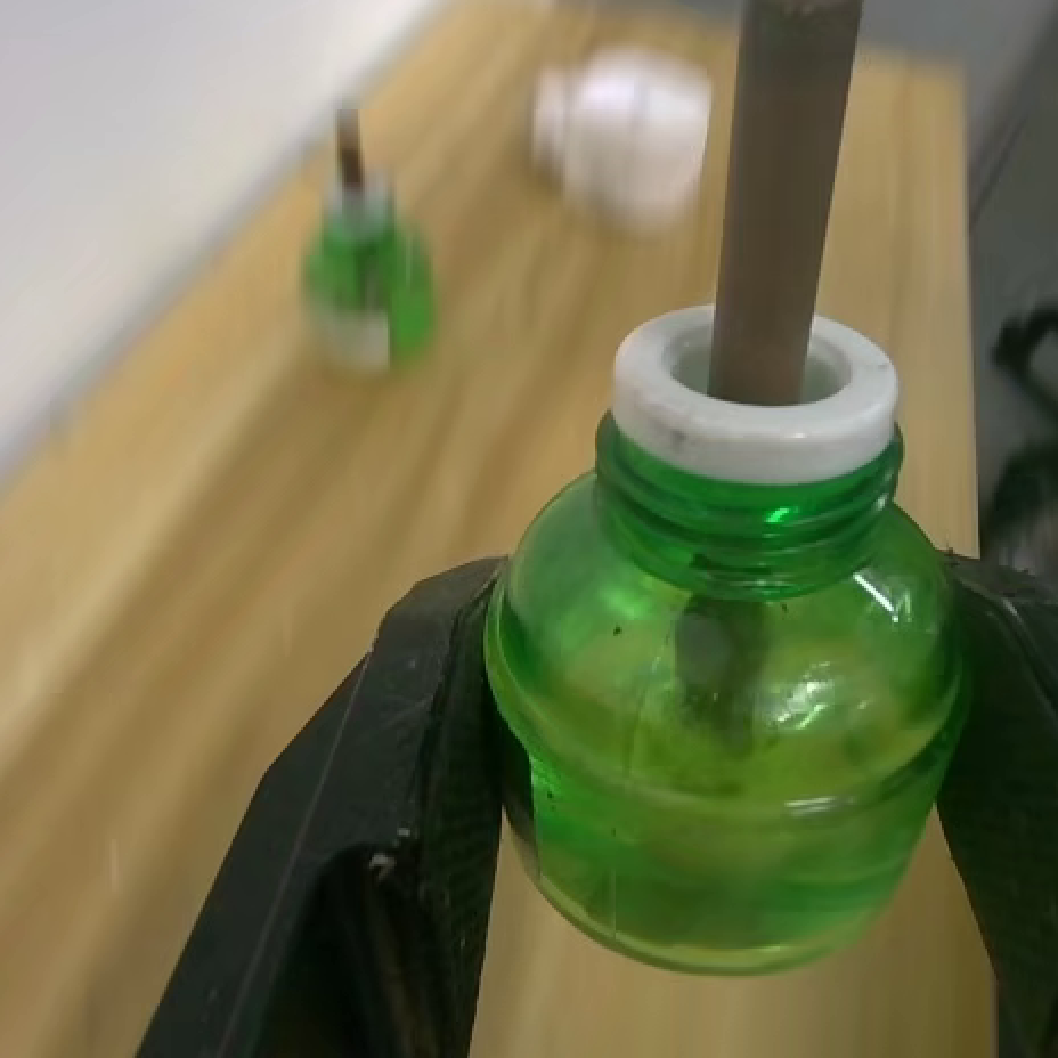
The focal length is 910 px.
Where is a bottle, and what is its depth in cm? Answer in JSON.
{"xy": [728, 660], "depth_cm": 6.9}
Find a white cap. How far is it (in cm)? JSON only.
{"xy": [828, 436], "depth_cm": 6.3}
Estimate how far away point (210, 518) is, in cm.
27.0
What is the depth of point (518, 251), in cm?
36.3
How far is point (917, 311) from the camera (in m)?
0.366
